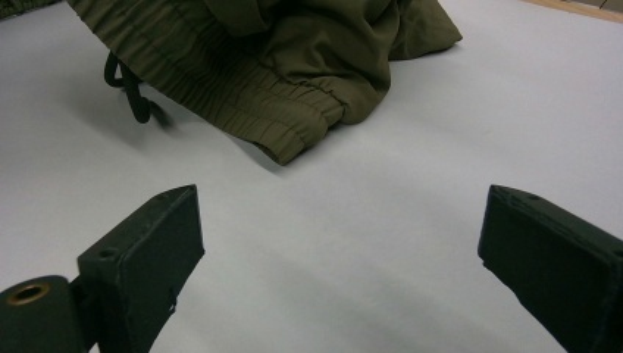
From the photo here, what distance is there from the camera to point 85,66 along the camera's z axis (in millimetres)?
225

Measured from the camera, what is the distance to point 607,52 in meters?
0.26

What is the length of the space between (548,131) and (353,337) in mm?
173

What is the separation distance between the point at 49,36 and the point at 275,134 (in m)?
0.22

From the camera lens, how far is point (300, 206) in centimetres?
15.3

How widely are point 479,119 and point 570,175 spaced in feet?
0.18

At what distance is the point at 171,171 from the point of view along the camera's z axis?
0.17 metres

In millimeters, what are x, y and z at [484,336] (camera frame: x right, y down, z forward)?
(64, 59, 117)

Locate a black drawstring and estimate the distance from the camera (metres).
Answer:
(128,88), 0.169 metres

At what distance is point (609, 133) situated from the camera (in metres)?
0.19

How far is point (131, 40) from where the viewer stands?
14.3 cm

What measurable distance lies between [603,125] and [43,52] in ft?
1.27

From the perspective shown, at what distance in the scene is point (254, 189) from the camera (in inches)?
6.26

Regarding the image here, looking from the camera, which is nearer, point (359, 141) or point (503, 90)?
point (359, 141)

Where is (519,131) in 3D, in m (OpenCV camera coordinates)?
(0.126, -0.027, 0.192)

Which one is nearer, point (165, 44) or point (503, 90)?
point (165, 44)

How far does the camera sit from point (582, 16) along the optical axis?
0.974ft

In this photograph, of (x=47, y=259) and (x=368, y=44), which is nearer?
(x=47, y=259)
